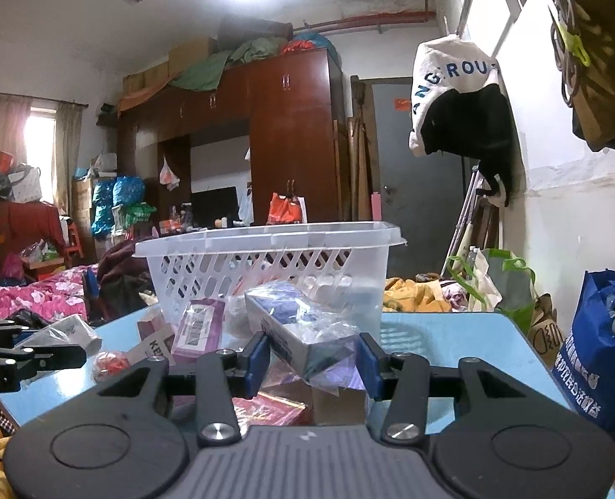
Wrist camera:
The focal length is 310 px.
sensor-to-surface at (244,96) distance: 266 cm.
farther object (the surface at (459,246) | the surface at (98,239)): The surface at (98,239).
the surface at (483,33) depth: 118 cm.
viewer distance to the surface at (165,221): 317 cm.
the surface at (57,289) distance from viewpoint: 136 cm.
